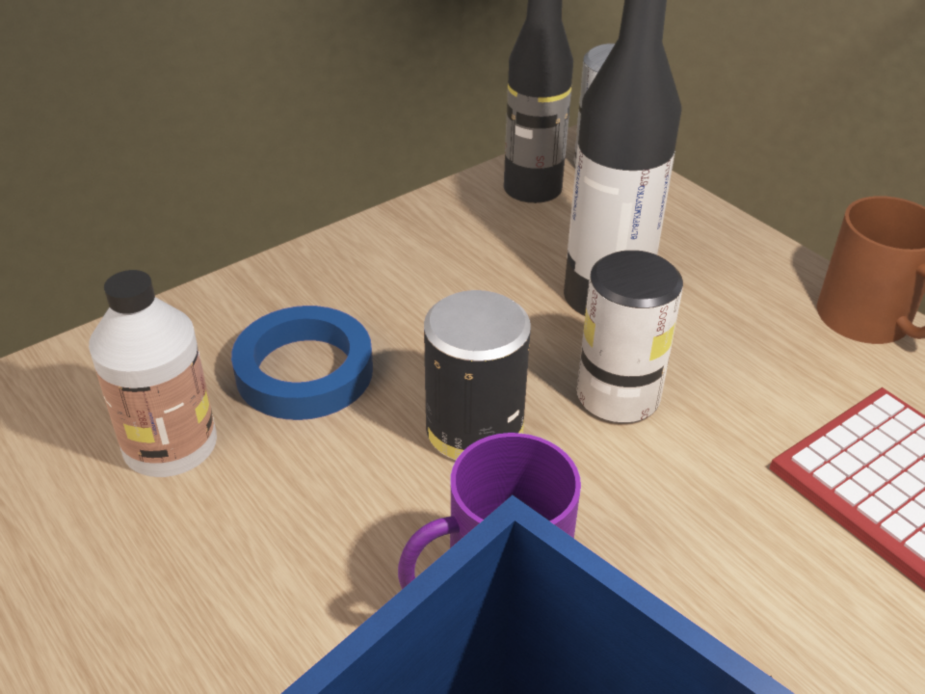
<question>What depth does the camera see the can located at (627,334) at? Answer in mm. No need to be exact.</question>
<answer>711 millimeters</answer>
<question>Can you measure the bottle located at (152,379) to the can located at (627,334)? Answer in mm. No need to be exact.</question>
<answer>327 millimeters</answer>
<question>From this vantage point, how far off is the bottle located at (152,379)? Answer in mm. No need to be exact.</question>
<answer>669 millimeters</answer>
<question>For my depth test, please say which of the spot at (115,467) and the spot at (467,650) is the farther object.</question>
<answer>the spot at (115,467)</answer>
